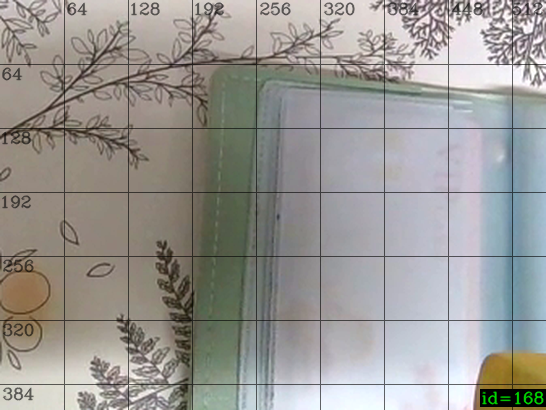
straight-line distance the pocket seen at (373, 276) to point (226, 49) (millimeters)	70
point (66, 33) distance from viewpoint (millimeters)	158
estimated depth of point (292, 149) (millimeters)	160
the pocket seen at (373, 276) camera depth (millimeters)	165
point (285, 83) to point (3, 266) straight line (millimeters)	86
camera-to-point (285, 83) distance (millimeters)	167
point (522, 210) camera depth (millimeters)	176
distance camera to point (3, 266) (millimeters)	153
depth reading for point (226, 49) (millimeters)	168
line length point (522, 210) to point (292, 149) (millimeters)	65
